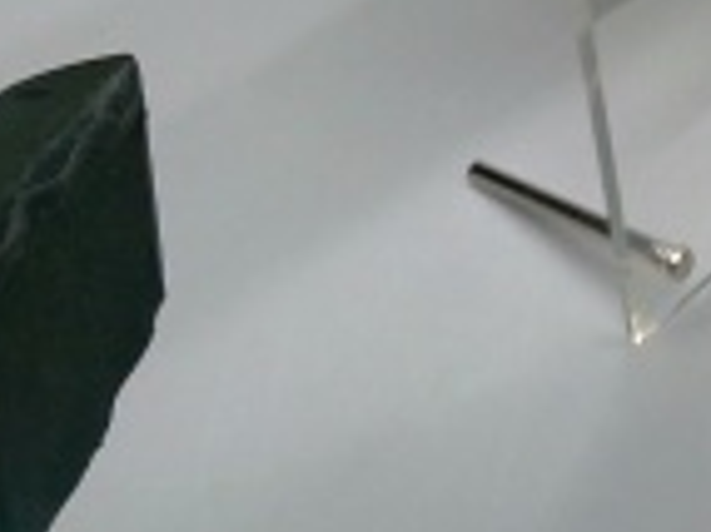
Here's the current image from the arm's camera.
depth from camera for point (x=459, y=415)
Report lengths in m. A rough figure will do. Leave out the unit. 0.24
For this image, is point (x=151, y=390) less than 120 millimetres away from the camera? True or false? False
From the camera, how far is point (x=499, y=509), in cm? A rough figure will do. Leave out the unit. 23
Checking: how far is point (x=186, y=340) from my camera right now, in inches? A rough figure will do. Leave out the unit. 11
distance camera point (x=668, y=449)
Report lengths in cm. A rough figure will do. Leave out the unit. 23
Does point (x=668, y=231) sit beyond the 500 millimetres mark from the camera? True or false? False
